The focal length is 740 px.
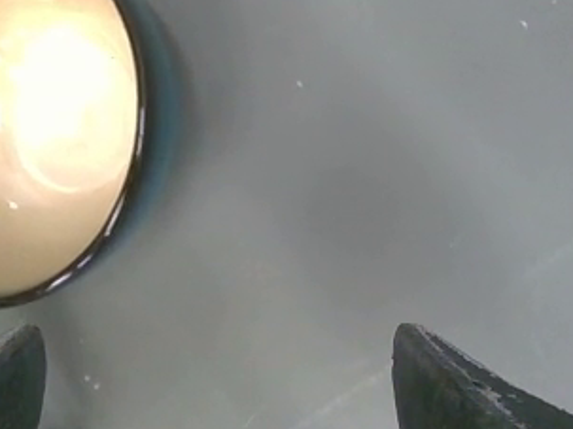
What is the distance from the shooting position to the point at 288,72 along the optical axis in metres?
0.262

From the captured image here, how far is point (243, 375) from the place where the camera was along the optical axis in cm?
27.0

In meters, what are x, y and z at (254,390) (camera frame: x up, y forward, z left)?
(-0.064, 0.269, 0.012)

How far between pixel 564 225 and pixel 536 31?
6.2 cm

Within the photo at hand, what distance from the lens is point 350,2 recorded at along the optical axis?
255 millimetres

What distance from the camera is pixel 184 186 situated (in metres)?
0.274

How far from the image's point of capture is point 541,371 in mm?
241

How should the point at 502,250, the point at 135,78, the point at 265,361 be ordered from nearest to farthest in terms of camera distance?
1. the point at 135,78
2. the point at 502,250
3. the point at 265,361

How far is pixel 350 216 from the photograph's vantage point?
10.11 inches

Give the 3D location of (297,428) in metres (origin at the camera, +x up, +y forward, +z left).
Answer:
(-0.077, 0.264, -0.004)

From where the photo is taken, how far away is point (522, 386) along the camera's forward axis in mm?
243

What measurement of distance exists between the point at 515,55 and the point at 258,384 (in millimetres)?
142

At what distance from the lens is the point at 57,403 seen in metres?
0.292

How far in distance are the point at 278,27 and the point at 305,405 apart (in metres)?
0.134

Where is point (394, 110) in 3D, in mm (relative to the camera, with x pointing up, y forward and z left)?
(35, 252, -36)

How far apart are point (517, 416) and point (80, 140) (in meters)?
0.210

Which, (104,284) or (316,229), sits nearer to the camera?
(316,229)

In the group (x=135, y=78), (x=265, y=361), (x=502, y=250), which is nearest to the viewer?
(x=135, y=78)

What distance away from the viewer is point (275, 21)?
0.861ft

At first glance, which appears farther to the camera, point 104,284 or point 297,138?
point 104,284

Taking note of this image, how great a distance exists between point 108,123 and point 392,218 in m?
0.107

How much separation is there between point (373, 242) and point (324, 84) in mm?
57

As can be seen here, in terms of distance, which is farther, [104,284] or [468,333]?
[104,284]
